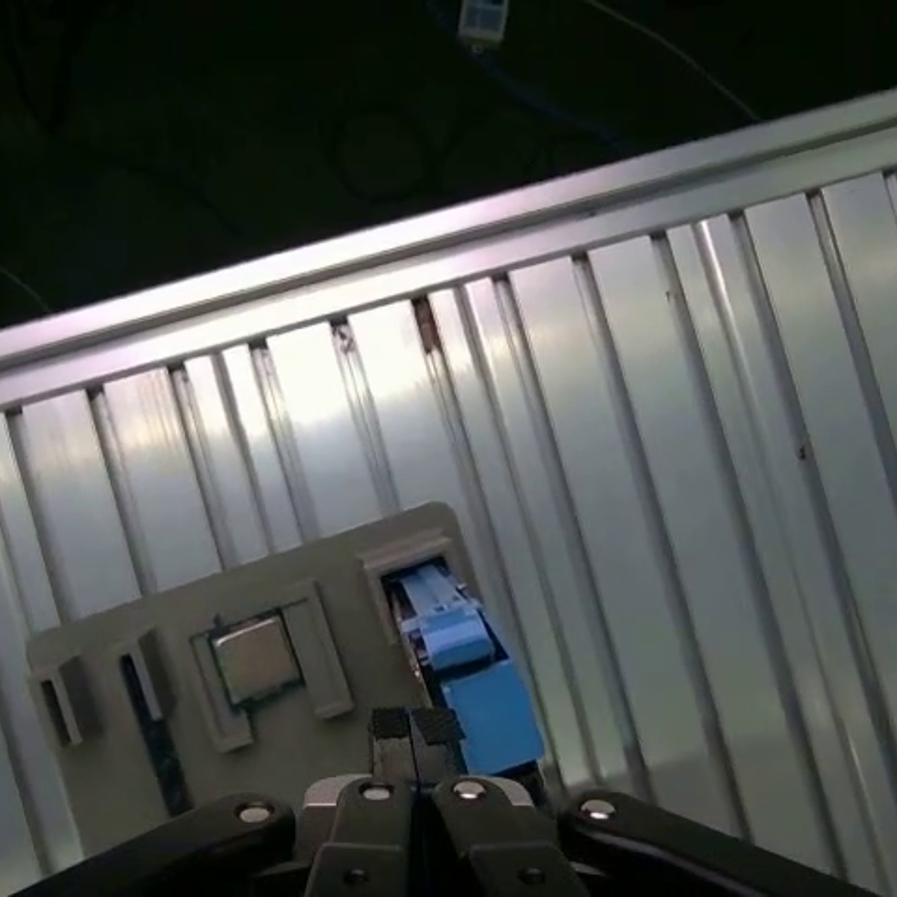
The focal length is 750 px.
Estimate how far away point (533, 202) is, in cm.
35.5
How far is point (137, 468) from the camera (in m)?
0.351
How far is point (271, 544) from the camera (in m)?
0.351
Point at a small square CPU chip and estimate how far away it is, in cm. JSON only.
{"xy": [258, 658], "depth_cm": 33.1}
